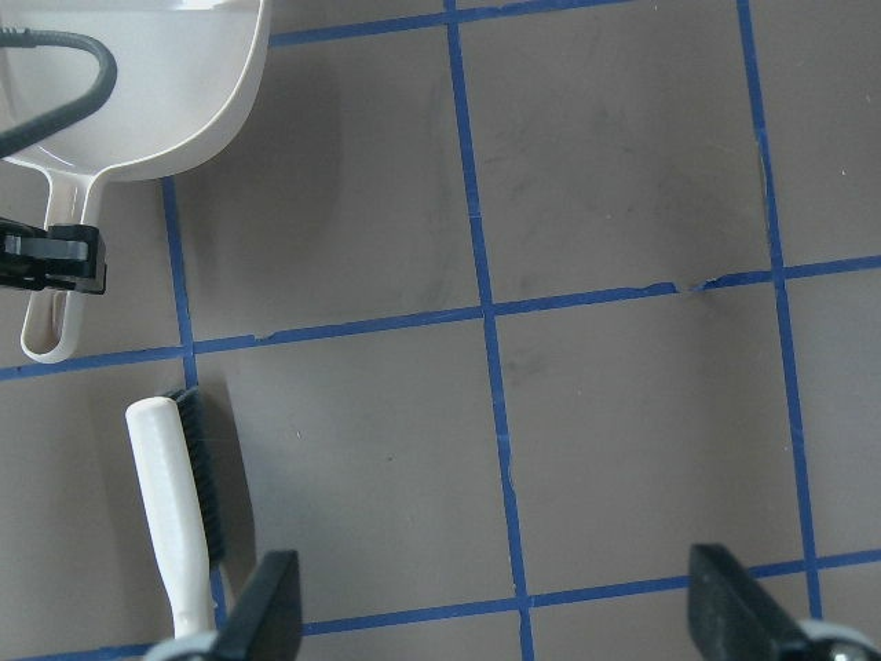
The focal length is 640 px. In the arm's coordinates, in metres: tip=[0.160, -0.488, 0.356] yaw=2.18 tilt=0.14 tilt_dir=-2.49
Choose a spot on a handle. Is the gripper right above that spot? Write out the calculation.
Handle: at (163, 467)
Where the gripper would land: (463, 424)
Gap right in the image ~ -0.219 m
Gap up in the image ~ -0.023 m
Image right, in the arm's axes = (cos(yaw), sin(yaw)) = (cos(2.18), sin(2.18)) = (-0.572, 0.820)
Image up, in the arm's axes = (-sin(yaw), cos(yaw)) = (-0.820, -0.572)
Move = gap right * image right + gap up * image up = -0.219 * (-0.572, 0.820) + (-0.023) * (-0.820, -0.572) = (0.144, -0.166) m
Target = tip + move = (0.160, -0.488) + (0.144, -0.166) = (0.304, -0.654) m
Length of the move = sqrt(0.144**2 + (-0.166)**2) = 0.220 m
Lined up (within 0.02 m)? 0.220 >= 0.02, so no
